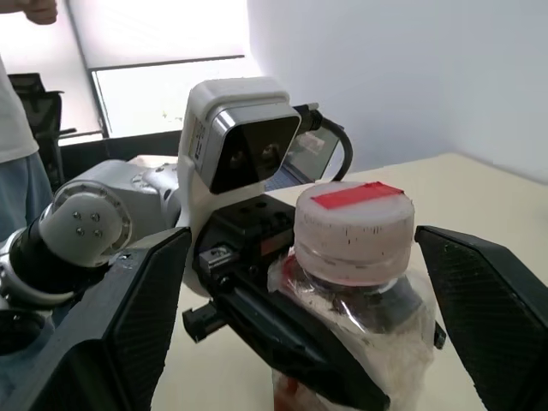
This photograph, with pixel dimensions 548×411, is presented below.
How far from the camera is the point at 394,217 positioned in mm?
93

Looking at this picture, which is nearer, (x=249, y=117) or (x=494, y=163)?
(x=249, y=117)

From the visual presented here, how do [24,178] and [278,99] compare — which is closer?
[278,99]

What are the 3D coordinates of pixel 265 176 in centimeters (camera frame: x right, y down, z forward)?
(-0.1, -1.5, 16.2)

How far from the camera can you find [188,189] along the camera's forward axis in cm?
15.0

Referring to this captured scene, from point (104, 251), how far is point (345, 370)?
0.615 feet

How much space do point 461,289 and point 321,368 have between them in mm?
45

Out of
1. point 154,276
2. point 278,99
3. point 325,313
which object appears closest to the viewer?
point 154,276

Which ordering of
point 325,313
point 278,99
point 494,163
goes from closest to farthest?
point 325,313, point 278,99, point 494,163

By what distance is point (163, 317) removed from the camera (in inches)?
3.08

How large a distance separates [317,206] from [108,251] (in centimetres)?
18.1

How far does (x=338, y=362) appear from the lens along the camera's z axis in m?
0.097

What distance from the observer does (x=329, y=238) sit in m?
0.094

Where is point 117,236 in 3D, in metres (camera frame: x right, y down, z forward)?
(-0.098, 0.019, 0.219)

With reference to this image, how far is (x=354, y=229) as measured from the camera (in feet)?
0.301

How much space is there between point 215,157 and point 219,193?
0.023 meters

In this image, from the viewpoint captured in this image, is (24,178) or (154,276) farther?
(24,178)

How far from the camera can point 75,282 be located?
0.246 metres

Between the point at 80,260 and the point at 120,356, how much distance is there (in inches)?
7.90

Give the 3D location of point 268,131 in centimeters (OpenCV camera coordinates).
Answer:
(0.0, -3.1, 14.0)

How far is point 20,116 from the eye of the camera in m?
0.852

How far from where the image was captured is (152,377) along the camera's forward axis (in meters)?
0.071

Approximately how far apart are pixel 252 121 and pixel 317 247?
0.059 m
